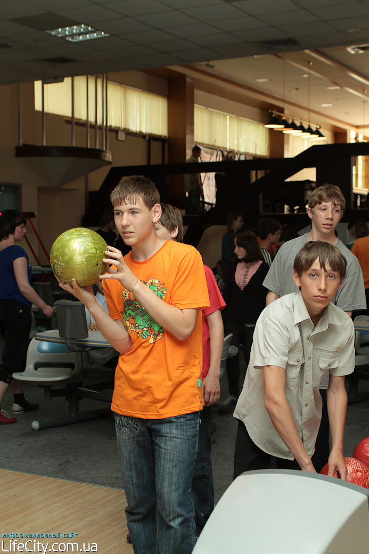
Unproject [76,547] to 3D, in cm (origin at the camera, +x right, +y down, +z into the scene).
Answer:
(-49, 123, 254)

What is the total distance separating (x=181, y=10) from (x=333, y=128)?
53.7ft

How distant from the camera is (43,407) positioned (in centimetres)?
485

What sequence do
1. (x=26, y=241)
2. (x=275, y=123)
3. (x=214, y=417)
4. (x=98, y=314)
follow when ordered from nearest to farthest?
(x=98, y=314) < (x=214, y=417) < (x=26, y=241) < (x=275, y=123)

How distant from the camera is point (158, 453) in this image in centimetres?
179

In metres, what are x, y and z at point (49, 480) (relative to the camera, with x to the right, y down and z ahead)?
(-0.80, 1.20, 3.30)

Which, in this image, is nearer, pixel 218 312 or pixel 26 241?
pixel 218 312

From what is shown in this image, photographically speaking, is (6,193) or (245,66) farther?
(245,66)

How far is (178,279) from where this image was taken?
1.81 meters

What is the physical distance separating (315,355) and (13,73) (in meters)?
8.37

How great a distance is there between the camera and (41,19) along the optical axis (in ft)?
21.5

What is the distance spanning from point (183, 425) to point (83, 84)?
453 inches

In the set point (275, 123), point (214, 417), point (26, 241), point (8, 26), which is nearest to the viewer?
point (214, 417)

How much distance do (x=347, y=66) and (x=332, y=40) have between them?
659 centimetres

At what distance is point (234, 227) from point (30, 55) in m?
3.83

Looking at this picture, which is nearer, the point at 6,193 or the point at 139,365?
the point at 139,365

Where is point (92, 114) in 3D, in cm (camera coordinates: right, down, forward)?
(-203, -359, 1230)

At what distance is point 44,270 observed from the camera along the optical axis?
28.1 ft

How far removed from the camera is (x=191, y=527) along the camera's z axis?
179 cm

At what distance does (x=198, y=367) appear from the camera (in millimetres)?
1857

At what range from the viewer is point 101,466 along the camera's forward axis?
11.6 feet

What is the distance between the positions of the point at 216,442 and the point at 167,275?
7.96 ft
